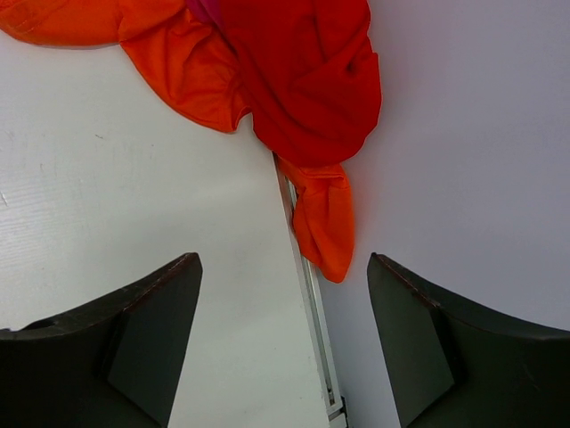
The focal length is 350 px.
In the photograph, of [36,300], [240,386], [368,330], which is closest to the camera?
[36,300]

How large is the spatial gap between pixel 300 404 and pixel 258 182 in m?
0.267

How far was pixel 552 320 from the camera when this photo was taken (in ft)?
0.872

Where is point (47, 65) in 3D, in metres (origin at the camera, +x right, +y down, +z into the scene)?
(-0.204, -0.128, 0.302)

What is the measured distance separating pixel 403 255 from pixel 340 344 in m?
0.183

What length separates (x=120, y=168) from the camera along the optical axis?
32.9 cm

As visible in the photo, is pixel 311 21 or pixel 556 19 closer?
pixel 556 19

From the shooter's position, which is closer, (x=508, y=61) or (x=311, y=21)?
(x=508, y=61)

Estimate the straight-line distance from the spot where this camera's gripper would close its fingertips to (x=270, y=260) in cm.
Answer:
25.7

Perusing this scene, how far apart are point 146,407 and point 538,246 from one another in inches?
11.32

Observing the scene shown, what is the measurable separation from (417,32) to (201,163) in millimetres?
238

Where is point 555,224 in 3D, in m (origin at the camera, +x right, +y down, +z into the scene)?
(0.198, 0.008, 0.251)

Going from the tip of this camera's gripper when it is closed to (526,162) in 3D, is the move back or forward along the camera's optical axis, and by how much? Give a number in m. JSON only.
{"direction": "forward", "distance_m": 0.109}

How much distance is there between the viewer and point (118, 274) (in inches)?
12.71

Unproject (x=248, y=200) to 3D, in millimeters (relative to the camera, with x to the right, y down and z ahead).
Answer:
(-37, -14, 394)

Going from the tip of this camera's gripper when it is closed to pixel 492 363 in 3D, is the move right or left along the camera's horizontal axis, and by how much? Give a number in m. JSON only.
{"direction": "right", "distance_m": 0.035}

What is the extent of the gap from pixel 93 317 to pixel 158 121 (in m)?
0.302

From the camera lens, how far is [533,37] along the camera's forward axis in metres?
0.239

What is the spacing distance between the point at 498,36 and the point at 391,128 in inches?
4.57

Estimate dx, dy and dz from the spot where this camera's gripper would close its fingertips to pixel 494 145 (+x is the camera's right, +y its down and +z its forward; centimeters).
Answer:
(16.7, -7.3, 12.5)

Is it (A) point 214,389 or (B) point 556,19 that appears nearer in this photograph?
(B) point 556,19

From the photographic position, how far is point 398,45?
0.324 meters

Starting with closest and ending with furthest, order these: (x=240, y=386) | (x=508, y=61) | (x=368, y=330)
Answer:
1. (x=508, y=61)
2. (x=240, y=386)
3. (x=368, y=330)

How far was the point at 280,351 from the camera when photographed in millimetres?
404

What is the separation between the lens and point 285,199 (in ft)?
1.397

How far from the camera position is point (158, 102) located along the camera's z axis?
0.349 m

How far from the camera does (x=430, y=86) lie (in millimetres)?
307
